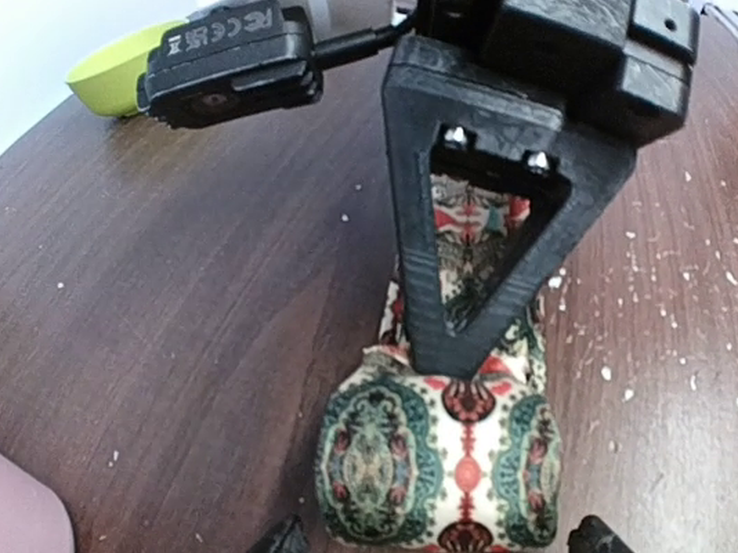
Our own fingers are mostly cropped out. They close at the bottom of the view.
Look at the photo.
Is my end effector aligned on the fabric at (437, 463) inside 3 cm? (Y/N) Y.
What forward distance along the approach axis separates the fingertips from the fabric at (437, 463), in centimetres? Around 0.6 cm.
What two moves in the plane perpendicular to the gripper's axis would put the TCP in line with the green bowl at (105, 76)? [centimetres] Left 23.8 cm and up 13.1 cm.
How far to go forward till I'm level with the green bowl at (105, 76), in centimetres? Around 22.6 cm.
